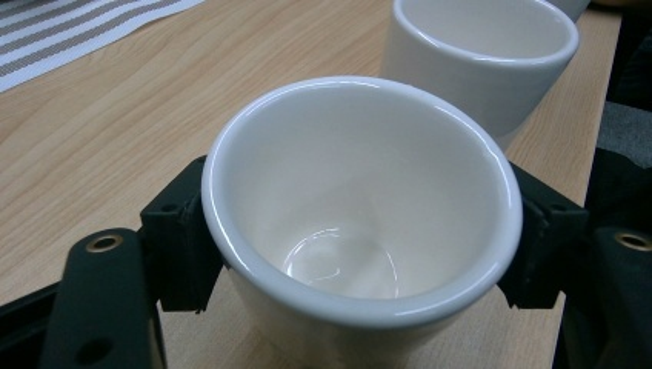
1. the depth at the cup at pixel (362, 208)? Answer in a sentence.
Along the camera's viewing axis, the cup at pixel (362, 208) is 11.9cm out.
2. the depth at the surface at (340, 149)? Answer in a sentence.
Along the camera's viewing axis, the surface at (340, 149) is 10.3cm out.
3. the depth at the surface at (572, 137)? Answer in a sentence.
Along the camera's viewing axis, the surface at (572, 137) is 18.5cm out.
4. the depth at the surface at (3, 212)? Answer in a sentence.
Along the camera's viewing axis, the surface at (3, 212) is 13.6cm out.
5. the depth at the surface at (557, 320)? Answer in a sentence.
Along the camera's viewing axis, the surface at (557, 320) is 12.0cm out.
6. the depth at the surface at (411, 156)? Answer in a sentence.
Along the camera's viewing axis, the surface at (411, 156) is 9.8cm out.
